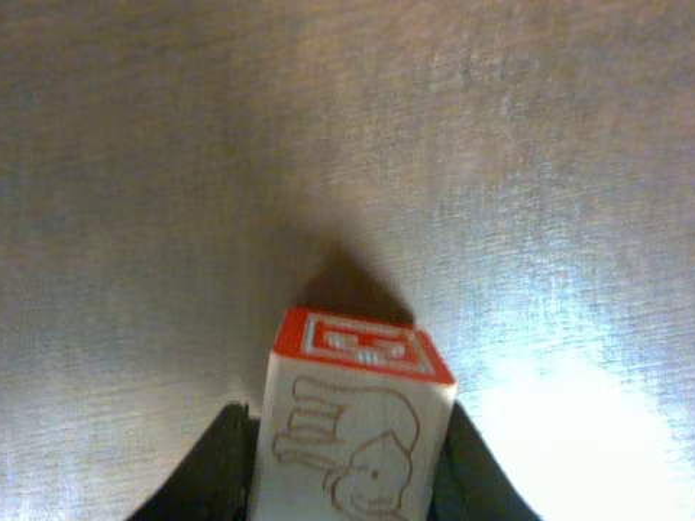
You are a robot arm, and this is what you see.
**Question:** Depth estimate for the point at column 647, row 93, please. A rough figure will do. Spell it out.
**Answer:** ten centimetres

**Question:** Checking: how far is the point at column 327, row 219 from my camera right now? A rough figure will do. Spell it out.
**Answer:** ten centimetres

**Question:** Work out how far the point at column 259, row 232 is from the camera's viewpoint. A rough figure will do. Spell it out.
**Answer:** ten centimetres

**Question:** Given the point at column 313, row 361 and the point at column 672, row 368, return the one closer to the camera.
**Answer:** the point at column 313, row 361

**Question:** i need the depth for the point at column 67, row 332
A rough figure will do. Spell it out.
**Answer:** ten centimetres

